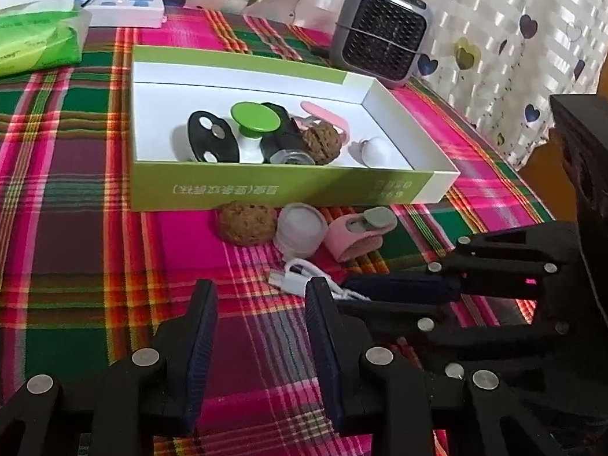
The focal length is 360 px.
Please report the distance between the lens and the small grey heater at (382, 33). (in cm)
That's 39.6 centimeters.
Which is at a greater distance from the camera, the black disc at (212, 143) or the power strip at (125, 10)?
That's the power strip.
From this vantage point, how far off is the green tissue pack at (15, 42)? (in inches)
I'd estimate 9.1 inches.
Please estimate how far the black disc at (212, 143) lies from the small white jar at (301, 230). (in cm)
Somewhere around 7.7 centimeters.
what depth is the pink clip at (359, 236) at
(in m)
Maybe 0.189 meters.
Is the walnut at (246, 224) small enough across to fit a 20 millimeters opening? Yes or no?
No.
